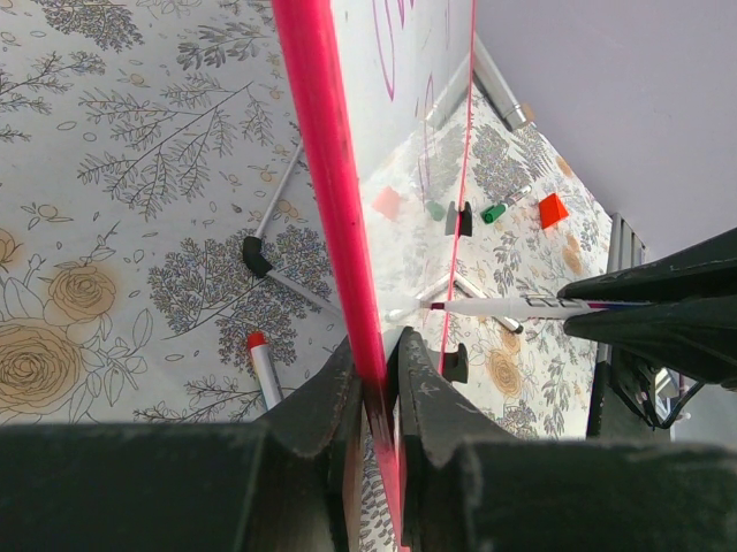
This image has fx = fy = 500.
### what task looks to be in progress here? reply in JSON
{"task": "writing on or marking a whiteboard", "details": "one gripper holds the board while another brings a pen-like tool to it"}

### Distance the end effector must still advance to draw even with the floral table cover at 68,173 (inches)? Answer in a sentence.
The fingertips would draw even with the floral table cover at 68,173 after a forward move of 4.7 in.

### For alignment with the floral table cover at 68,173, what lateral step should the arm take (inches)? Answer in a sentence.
Measured sideways from the fingers, the position of the floral table cover at 68,173 is 6.2 in to the left.

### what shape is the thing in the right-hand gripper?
It's long and thin, like a pen.

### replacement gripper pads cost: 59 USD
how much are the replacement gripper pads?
59 USD

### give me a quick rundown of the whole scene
A gripper with dark fingers is holding a red-edged white board upright over a surface covered in a floral print. Another dark gripper on the right holds a thin white pen-like item near the board. A few small items, including a red-capped marker and a small red object, lie on the cover.

